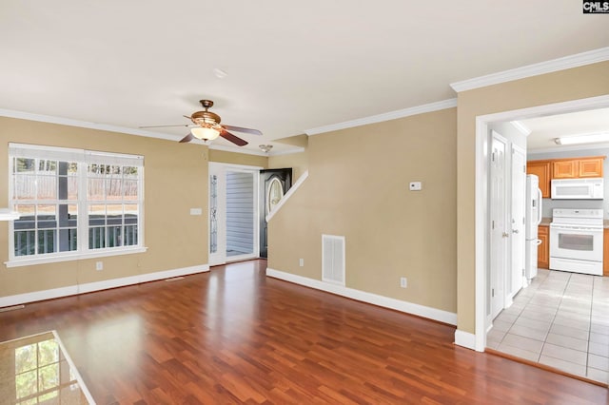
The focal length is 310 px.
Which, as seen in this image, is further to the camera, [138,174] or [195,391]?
[138,174]

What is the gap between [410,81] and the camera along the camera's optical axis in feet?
10.1

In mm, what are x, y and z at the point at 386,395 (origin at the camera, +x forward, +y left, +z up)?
(2295, -607, -1428)

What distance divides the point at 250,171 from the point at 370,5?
5912mm

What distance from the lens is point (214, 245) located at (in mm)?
6762

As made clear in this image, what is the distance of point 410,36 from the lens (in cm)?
224

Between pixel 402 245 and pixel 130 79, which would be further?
pixel 402 245

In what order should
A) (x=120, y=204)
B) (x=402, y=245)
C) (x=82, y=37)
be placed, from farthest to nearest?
(x=120, y=204) > (x=402, y=245) > (x=82, y=37)

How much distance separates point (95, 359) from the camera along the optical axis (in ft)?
9.16

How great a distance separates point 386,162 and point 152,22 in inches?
122

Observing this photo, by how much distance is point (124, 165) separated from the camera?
5.18 meters

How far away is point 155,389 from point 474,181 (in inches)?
129

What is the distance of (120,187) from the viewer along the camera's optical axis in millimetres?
5188

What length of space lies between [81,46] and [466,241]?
374 cm

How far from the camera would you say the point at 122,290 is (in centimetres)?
494

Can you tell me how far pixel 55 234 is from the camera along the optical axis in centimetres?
458

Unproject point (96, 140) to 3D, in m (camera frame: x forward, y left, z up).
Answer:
(4.87, 3.25, 0.97)

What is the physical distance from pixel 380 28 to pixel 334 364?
2.70 meters

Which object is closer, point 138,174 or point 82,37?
point 82,37

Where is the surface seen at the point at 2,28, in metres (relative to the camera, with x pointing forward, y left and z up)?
(2.14, 2.08, 1.20)

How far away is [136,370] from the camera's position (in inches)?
103

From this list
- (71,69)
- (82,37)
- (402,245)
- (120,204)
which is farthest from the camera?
(120,204)

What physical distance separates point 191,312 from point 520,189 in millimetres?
5076
